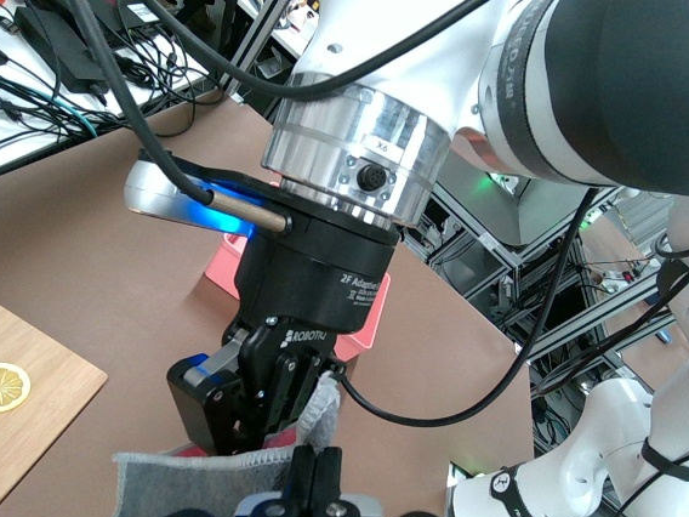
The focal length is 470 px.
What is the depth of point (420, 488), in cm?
90.2
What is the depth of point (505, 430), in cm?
121.9
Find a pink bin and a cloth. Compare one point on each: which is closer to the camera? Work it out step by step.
Pink bin: at (222, 270), depth ≈ 85.8 cm
Cloth: at (160, 486), depth ≈ 17.9 cm
Comparison: 17.9 < 85.8
Closer: cloth
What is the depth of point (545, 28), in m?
0.208
